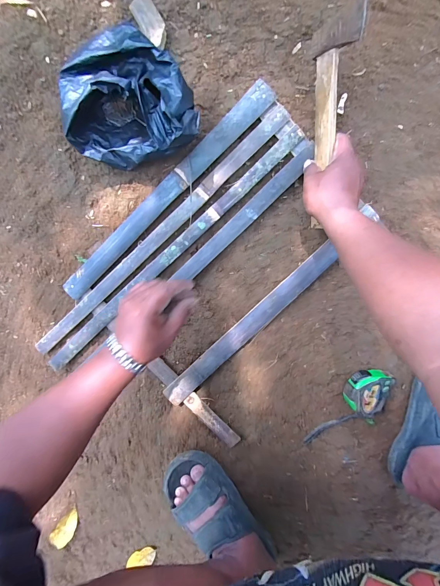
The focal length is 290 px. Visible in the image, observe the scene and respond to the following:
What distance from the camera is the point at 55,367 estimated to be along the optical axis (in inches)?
20.60

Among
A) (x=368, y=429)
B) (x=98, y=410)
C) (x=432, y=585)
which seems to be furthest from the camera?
(x=368, y=429)

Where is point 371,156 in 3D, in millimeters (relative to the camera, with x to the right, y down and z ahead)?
(251, -226, 474)

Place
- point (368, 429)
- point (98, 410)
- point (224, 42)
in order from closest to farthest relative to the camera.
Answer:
point (98, 410), point (224, 42), point (368, 429)

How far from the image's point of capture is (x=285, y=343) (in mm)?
523

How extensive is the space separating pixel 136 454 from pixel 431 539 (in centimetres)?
59.9

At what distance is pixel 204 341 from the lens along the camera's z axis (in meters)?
0.53

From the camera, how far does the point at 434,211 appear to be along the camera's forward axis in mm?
481

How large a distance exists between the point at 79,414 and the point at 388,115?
615mm

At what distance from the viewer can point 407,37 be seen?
1.455 ft

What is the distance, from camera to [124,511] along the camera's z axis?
0.58m

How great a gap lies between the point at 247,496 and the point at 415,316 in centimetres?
50.4

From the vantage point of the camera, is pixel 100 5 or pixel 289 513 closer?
pixel 100 5

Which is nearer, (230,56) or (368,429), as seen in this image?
(230,56)

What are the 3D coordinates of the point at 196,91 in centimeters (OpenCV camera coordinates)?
(-3.7, -32.3, 45.8)

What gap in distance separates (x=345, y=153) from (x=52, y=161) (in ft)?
1.54

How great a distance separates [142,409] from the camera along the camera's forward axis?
55.0cm

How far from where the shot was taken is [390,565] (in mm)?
194

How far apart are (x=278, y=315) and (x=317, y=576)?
0.35 m

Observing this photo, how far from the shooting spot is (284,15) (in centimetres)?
43.9

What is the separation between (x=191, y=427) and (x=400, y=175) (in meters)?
0.58

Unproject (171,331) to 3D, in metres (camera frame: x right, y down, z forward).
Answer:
(-0.064, 0.051, 0.379)
